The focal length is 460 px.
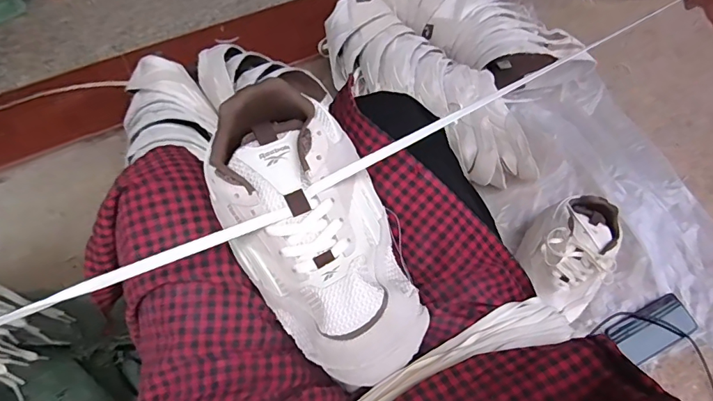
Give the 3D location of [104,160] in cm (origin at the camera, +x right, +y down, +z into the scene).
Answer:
(-48.2, -7.2, 96.9)

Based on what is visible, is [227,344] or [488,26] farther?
[488,26]

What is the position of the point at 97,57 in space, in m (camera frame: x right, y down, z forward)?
(-0.554, -0.305, 1.102)

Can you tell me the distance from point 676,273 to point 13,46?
1.446 meters

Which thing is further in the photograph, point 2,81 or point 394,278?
point 2,81

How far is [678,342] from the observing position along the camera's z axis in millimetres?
715

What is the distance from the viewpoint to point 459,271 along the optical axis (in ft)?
1.293

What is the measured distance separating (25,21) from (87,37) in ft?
0.595

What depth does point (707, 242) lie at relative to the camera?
0.775 m

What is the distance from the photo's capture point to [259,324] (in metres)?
0.392

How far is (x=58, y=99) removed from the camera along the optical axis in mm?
1017

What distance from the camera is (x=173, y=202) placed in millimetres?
407

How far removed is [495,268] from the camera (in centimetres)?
39.9

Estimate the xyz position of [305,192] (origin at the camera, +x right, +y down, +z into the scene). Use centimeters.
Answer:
(-3.8, -0.5, 36.7)

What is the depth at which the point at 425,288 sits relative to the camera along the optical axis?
40.9 centimetres

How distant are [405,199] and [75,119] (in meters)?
0.831

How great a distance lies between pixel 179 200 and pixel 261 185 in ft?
0.276

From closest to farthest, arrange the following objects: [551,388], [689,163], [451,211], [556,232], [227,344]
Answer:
1. [551,388]
2. [227,344]
3. [451,211]
4. [556,232]
5. [689,163]

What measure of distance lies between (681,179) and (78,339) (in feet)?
3.397

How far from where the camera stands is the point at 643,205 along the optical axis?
2.571 ft

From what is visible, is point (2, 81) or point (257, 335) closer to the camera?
point (257, 335)

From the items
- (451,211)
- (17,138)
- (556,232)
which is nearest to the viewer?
(451,211)

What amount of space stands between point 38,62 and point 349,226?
40.62 inches
